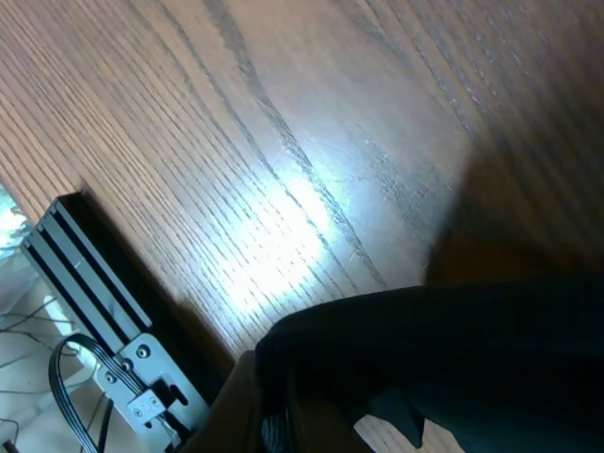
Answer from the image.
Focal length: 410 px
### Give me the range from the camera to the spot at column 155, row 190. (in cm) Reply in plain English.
Approximately 25.1 cm.

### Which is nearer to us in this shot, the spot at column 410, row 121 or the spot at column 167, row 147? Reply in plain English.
Going with the spot at column 410, row 121.

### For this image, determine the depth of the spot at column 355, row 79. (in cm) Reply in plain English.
It's about 20.1 cm away.

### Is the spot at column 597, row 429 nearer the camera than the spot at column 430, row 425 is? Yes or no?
yes

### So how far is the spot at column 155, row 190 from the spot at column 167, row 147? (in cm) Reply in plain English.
About 2.9 cm, straight-line.

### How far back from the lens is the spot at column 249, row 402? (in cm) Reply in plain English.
6.9 cm or so.

